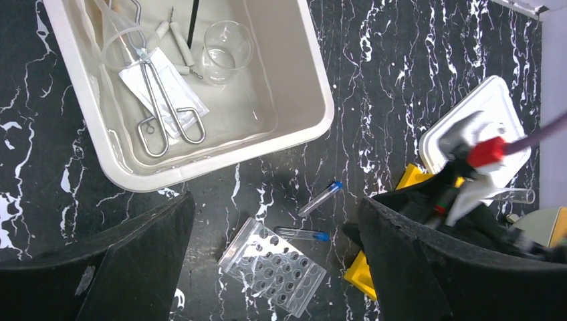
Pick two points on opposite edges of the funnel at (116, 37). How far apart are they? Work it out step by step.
True span ≈ 5.3 cm
Edges: (103, 61), (128, 19)
Span in the image = √((128 − 103)² + (61 − 19)²) = 49 px
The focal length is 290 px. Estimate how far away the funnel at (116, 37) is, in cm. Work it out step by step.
Distance = focal length × true span / span in the image = 290 × 5.3 / 49 = 31.4 cm
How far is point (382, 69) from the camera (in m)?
0.504
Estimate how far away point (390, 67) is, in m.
0.512
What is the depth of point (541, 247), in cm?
20.1
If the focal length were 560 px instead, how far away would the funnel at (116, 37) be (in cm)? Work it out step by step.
Distance = focal length × true span / span in the image = 560 × 5.3 / 49 = 60.6 cm
